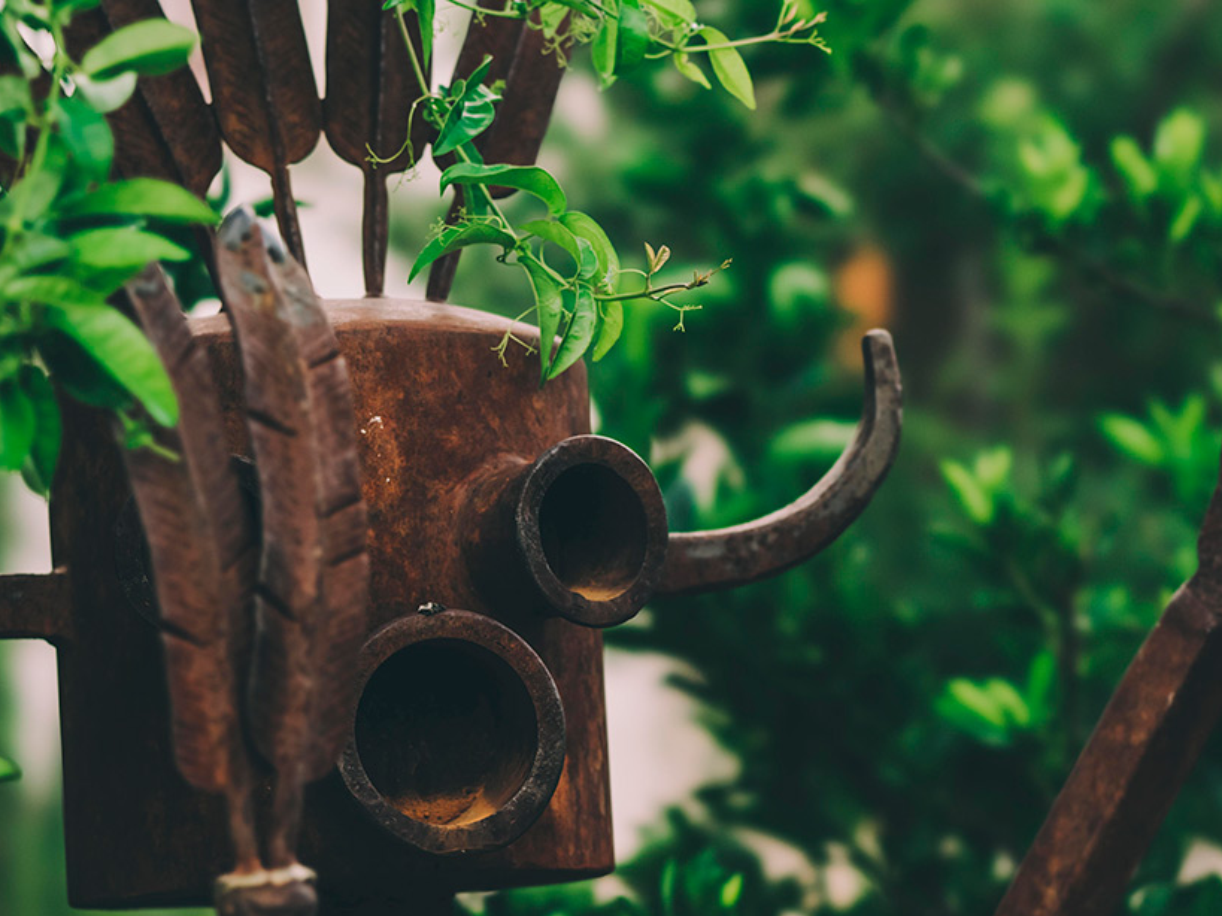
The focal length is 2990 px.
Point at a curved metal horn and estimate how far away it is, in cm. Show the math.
Position in the image: (809, 507)
Endpoints: (663, 594), (900, 406)
Size in the image = √((900 − 663)² + (594 − 406)²) = 303 px
Actual size ≈ 9.6 cm
Depth = focal length × actual size / size in the image = 2990 × 9.6 / 303 = 94.7 cm
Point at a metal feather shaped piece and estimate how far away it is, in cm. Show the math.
Position in the image: (297, 522)
Endpoints: (269, 236), (293, 855)
Size in the image = √((293 − 269)² + (855 − 236)²) = 619 px
Actual size ≈ 16.0 cm
Depth = focal length × actual size / size in the image = 2990 × 16.0 / 619 = 77.3 cm
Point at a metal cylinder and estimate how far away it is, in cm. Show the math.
Position in the image: (454, 733)
Endpoints: (440, 610), (466, 851)
Size in the image = √((466 − 440)² + (851 − 610)²) = 242 px
Actual size ≈ 7.0 cm
Depth = focal length × actual size / size in the image = 2990 × 7.0 / 242 = 86.5 cm
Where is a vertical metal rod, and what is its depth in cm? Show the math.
Position in the image: (375, 230)
Endpoints: (372, 294), (375, 169)
Size in the image = √((375 − 372)² + (294 − 169)²) = 125 px
Actual size ≈ 3.9 cm
Depth = focal length × actual size / size in the image = 2990 × 3.9 / 125 = 93.3 cm
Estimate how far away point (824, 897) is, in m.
1.221
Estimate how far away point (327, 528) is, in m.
0.772
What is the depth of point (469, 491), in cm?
87.2
